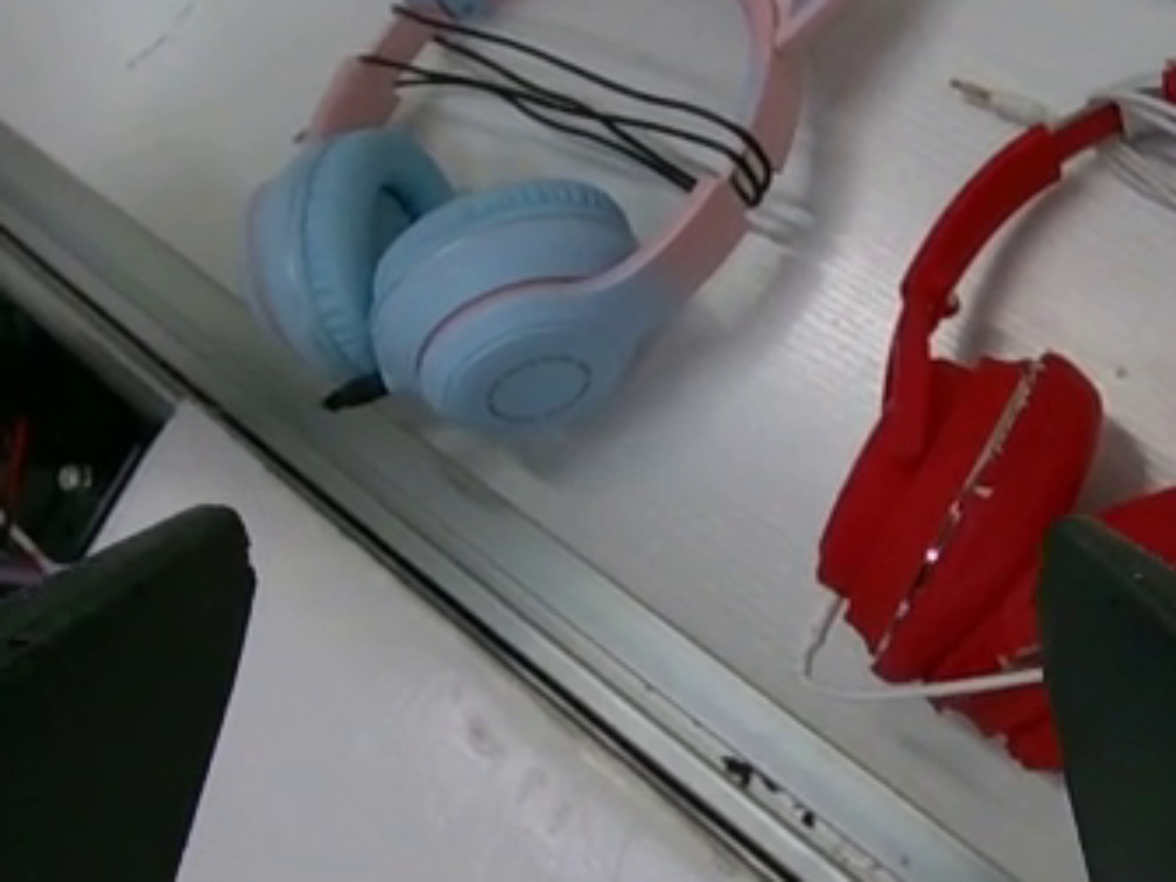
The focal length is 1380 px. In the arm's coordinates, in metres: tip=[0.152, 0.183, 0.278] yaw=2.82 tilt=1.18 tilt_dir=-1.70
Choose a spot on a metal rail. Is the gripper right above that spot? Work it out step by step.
Metal rail: pixel (589, 621)
Spot straight below the gripper: (1086, 664)
Error right in the picture ≈ -0.157 m
Error up in the picture ≈ 0.017 m
Picture right, in the arm's axes = (cos(yaw), sin(yaw)) = (cos(2.82), sin(2.82)) = (-0.949, 0.316)
Picture up, in the arm's axes = (-sin(yaw), cos(yaw)) = (-0.316, -0.949)
Move = error right × picture right + error up × picture up = -0.157 × (-0.949, 0.316) + 0.017 × (-0.316, -0.949) = (0.144, -0.066) m
Goal = tip + move = (0.152, 0.183) + (0.144, -0.066) = (0.296, 0.117) m
Distance to move = √(0.144² + (-0.066)²) = 0.158 m
Lined up (within 0.02 m)? 0.158 ≥ 0.02, so no
